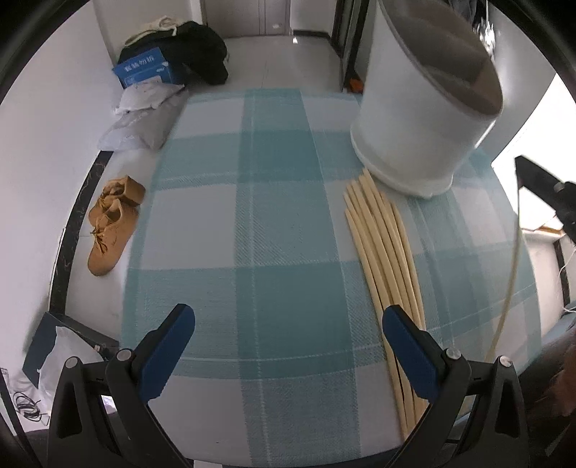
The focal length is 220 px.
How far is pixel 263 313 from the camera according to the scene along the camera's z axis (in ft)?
0.45

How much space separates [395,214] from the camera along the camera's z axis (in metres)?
0.17

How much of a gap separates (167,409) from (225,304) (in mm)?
92

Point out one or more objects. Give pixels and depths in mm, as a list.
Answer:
- white holder (421,119): 103 mm
- teal checked tablecloth (252,223): 164 mm

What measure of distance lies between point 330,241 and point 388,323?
0.08 meters

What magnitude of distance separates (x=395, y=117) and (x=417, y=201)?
3.58 inches

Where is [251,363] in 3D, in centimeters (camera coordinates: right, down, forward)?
(-2.2, 7.4, 12.5)

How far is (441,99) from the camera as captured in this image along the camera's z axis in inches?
3.24

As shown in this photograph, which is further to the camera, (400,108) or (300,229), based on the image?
(300,229)

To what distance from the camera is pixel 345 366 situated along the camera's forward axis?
126mm

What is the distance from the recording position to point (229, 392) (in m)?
0.12

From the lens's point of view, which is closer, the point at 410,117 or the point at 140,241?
the point at 410,117

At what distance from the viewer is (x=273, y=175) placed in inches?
7.20

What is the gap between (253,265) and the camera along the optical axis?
15.1 centimetres

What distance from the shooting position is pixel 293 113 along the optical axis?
0.730 ft

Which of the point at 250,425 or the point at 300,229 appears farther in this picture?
the point at 300,229

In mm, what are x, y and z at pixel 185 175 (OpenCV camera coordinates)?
(-92, -64, 179)

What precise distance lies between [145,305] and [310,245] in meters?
0.13
